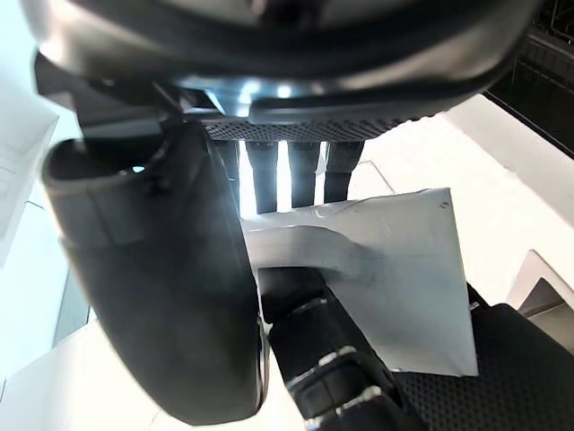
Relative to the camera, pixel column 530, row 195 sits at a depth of eleven inches.
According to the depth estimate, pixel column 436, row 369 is four inches from the camera.
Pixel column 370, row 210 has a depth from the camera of three inches.
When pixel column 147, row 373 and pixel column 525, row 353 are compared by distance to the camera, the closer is pixel column 147, row 373.
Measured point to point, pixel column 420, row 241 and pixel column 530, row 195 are eleven inches apart.
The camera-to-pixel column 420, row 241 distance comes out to three inches.
